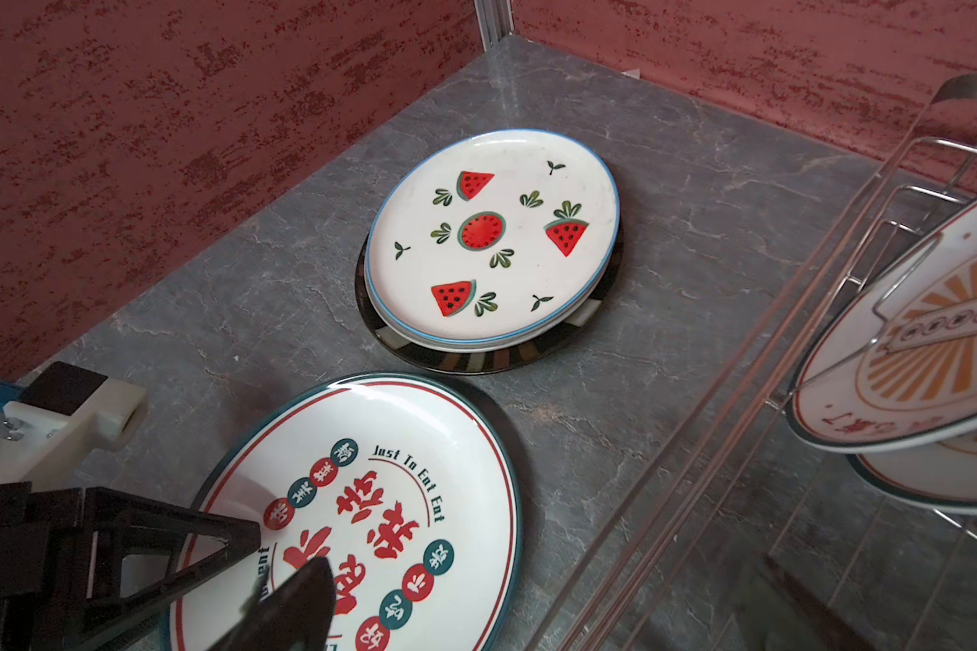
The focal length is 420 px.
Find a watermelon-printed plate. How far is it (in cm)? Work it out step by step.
Position in the image: (494, 229)
Endpoints: (368, 240), (614, 240)
Apparent size = 614 − 368 = 246 px
Physical size ≈ 20.3 cm
Depth = focal length × physical size / apparent size = 420 × 20.3 / 246 = 34.7 cm
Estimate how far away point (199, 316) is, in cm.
39.2
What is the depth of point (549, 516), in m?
0.257
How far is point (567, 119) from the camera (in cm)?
45.6
